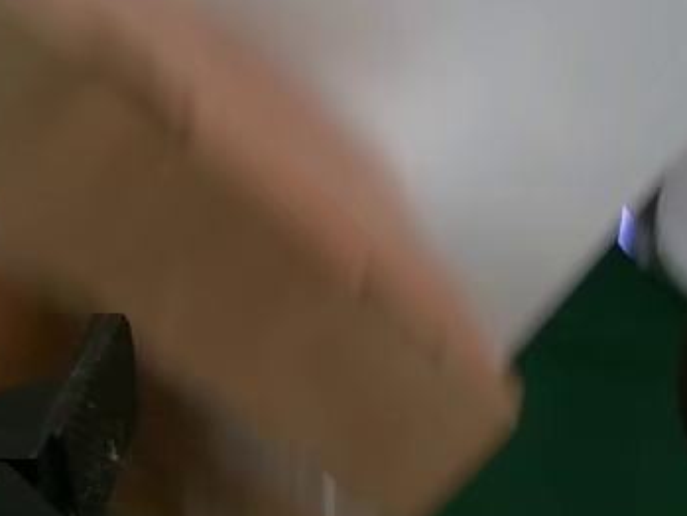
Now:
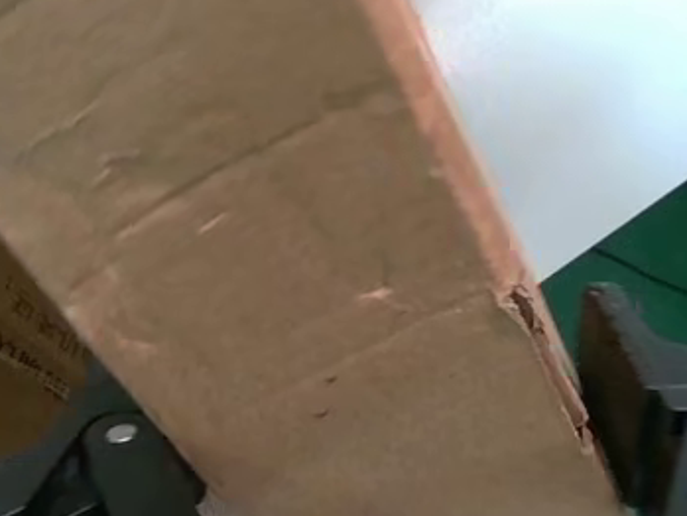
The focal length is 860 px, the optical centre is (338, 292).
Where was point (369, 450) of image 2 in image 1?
[287, 415]
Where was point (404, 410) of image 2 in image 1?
[299, 387]
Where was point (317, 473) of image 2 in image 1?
[262, 435]
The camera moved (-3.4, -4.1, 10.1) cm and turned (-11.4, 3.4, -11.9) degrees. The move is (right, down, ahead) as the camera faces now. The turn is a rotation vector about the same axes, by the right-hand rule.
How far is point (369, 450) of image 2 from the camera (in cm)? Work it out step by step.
Same point in image 1: (287, 415)
Lens distortion: small
Corrected for the turn = (287, 415) rotated by (11.4, -3.4, 11.9) degrees = (230, 226)
Parallax in y = 226 - 450 = -224 px
Pixels from centre = 226 - 292 = -66 px
Depth = (focal length · move down - pixels from centre · move ahead) / parallax = (860 · (-4.1) - (-66) · 10.1) / (-224) = (-3526 - (-666.6)) / (-224) = -2859.4 / (-224) = 12.8 cm
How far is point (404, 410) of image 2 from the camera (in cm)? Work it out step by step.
Same point in image 1: (299, 387)
Lens distortion: small
Corrected for the turn = (299, 387) rotated by (11.4, -3.4, 11.9) degrees = (247, 201)
Parallax in y = 201 - 410 = -209 px
Pixels from centre = 201 - 292 = -91 px
Depth = (focal length · move down - pixels from centre · move ahead) / parallax = (860 · (-4.1) - (-91) · 10.1) / (-209) = (-3526 - (-919.1)) / (-209) = -2606.9 / (-209) = 12.5 cm
